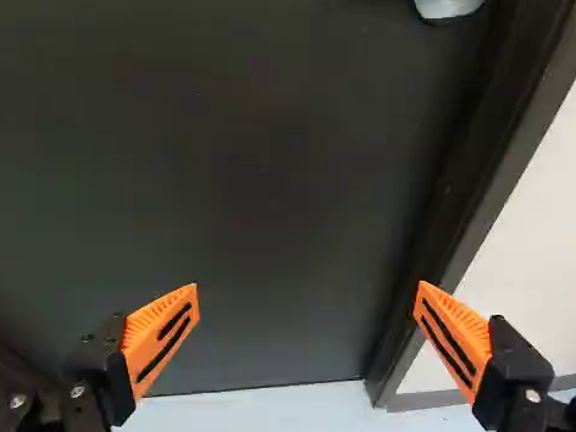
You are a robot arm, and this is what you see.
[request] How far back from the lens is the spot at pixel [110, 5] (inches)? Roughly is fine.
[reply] Its depth is about 12 inches.
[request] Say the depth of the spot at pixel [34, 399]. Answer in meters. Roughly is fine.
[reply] Looks like 0.11 meters.
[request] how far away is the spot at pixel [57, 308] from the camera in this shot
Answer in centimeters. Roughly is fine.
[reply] It's 63 centimeters away.
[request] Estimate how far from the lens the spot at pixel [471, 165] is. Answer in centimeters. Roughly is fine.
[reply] Around 39 centimeters.
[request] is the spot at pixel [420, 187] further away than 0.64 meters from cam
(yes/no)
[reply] no
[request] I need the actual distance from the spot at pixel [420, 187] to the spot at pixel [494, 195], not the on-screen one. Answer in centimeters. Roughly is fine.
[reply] roughly 12 centimeters
